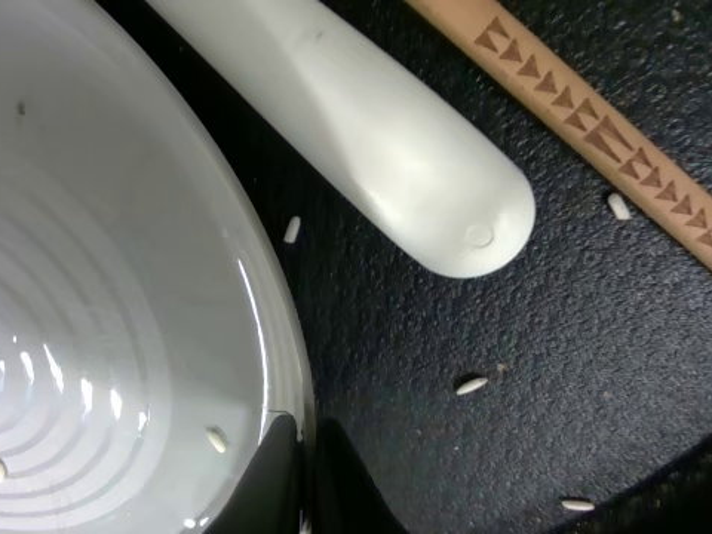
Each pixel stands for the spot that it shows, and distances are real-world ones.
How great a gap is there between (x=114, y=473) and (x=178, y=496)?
17 mm

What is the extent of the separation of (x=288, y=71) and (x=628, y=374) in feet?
0.28

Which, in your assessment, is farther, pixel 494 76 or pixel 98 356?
pixel 98 356

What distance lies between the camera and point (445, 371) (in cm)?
10.2

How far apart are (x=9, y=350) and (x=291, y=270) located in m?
0.07

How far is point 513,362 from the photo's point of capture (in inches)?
3.97

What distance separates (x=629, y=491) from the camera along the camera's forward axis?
0.11 m

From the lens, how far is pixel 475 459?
110mm

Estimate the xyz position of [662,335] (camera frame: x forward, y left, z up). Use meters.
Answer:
(0.097, -0.058, -0.013)

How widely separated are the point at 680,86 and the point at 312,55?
58mm

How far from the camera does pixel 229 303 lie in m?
0.10

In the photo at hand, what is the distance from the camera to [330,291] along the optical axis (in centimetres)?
9.6

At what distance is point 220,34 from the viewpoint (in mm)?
75

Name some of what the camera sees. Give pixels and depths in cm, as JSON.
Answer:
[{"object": "patterned wooden chopstick", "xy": [620, 149], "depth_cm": 8.3}, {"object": "smooth white fork", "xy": [384, 149], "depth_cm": 8.0}]

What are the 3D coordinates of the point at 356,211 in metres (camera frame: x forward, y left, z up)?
(0.090, 0.000, 0.010)

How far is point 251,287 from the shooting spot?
9.4cm

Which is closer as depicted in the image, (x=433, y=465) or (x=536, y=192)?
(x=536, y=192)
